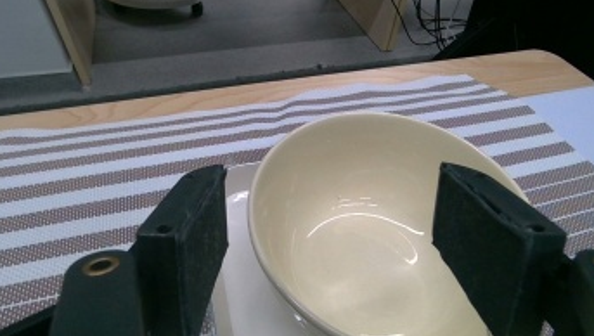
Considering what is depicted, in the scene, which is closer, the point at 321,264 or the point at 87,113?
the point at 321,264

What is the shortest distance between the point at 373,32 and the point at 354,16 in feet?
0.608

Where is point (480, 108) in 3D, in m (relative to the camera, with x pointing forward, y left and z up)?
(0.322, -0.157, 0.051)

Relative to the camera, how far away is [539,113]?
322 millimetres

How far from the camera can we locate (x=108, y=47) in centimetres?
142.1

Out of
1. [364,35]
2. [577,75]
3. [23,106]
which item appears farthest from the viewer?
[364,35]

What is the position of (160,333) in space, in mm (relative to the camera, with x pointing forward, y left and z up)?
(67, 25, -30)

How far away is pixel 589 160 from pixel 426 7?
1405mm

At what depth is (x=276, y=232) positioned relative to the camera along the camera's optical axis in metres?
0.175

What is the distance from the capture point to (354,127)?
0.637 ft

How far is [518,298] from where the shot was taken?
0.233ft

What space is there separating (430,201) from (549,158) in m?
0.145

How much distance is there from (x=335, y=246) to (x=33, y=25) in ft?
4.077

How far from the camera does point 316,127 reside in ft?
0.611

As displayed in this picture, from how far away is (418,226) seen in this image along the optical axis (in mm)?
218

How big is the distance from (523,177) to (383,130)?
0.461 feet

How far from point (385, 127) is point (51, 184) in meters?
0.208

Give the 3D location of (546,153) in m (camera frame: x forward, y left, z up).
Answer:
(0.288, -0.191, 0.011)

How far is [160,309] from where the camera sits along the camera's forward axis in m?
0.066

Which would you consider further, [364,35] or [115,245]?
[364,35]

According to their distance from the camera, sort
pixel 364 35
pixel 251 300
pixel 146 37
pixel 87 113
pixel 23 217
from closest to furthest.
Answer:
1. pixel 251 300
2. pixel 23 217
3. pixel 87 113
4. pixel 146 37
5. pixel 364 35

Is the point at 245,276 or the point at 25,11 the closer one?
the point at 245,276

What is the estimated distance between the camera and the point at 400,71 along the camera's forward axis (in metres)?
0.386
